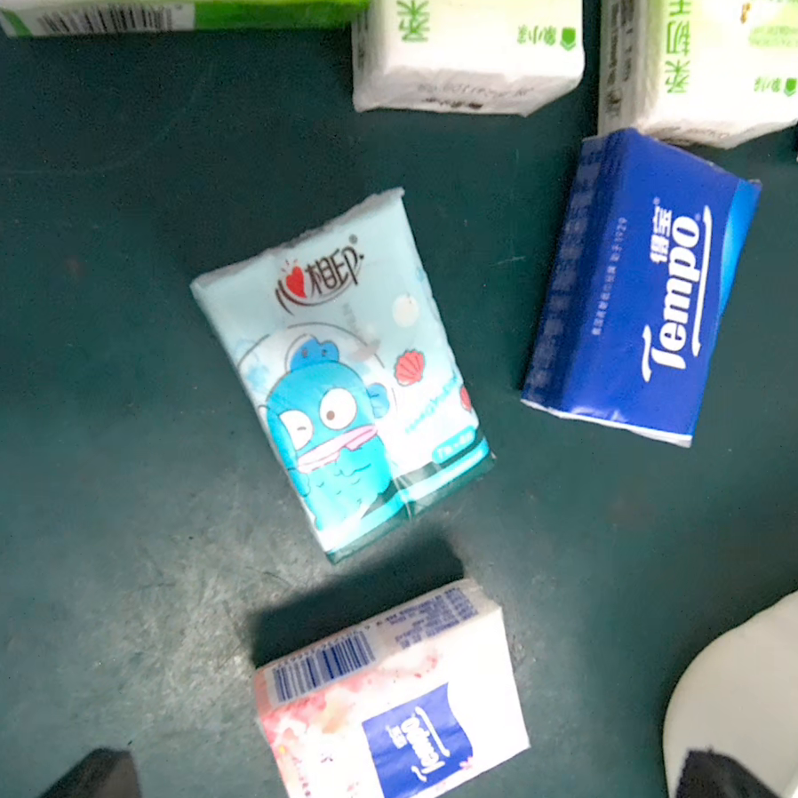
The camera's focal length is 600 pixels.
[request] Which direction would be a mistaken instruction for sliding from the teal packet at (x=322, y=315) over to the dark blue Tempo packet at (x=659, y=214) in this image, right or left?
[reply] left
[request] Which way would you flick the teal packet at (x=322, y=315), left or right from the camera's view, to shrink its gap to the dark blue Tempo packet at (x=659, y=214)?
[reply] right
